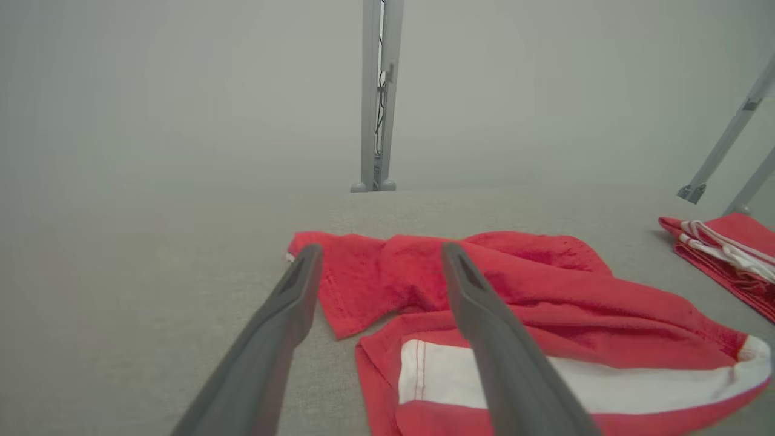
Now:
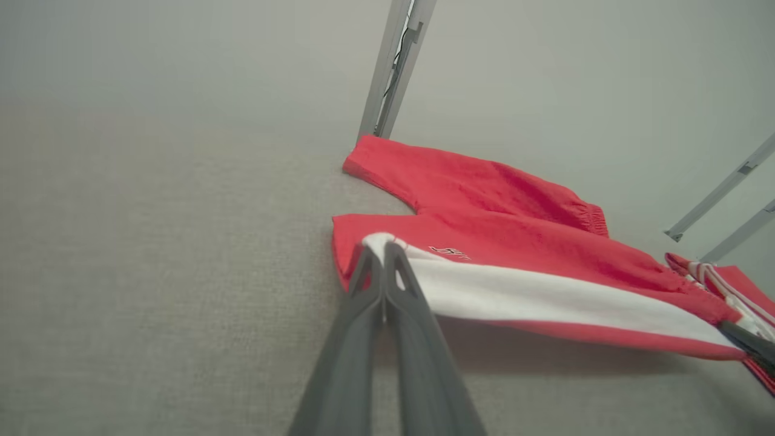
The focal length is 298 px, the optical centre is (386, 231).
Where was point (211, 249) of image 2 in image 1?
[263, 302]
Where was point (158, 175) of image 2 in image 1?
[213, 254]
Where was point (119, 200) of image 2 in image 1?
[191, 280]
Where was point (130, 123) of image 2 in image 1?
[181, 217]
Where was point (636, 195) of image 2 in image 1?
[641, 157]
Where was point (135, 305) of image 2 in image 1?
[222, 353]
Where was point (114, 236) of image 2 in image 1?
[195, 308]
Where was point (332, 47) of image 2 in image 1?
[322, 104]
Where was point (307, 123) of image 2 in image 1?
[315, 171]
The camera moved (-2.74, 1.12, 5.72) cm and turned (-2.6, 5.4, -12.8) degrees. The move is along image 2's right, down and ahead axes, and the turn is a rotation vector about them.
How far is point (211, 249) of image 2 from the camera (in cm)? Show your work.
In image 1: (263, 302)
Lens distortion: small
Without the rotation = (263, 302) rotated by (2.6, -5.4, 12.8) degrees = (218, 258)
Parallax in y = 258 − 249 = 9 px, too small to triangulate
Depth ≈ 18.7 cm
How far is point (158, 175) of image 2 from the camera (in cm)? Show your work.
In image 1: (213, 254)
Lens distortion: small
Without the rotation = (213, 254) rotated by (2.6, -5.4, 12.8) degrees = (174, 197)
Parallax in y = 197 − 175 = 22 px
Pixels from centre = 197 − 231 = -34 px
Depth = (focal length × move down − pixels from centre × move ahead) / parallax = (298 × 1.12 − (-34) × 5.72) / 22 = (333.76 − (-194.48)) / 22 = 528.24 / 22 = 24.0 cm
